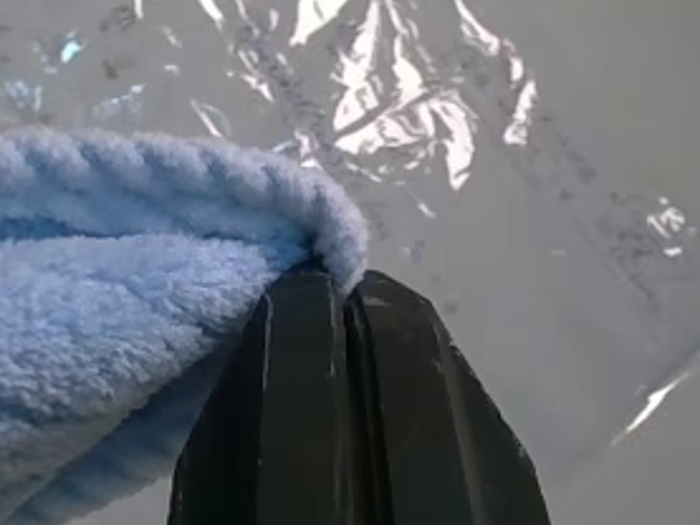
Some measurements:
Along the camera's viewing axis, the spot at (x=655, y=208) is 93.6 cm out.
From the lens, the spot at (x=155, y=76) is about 83.1 cm away.
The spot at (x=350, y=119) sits 87.3 cm from the camera.
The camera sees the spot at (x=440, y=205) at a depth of 88.7 cm.
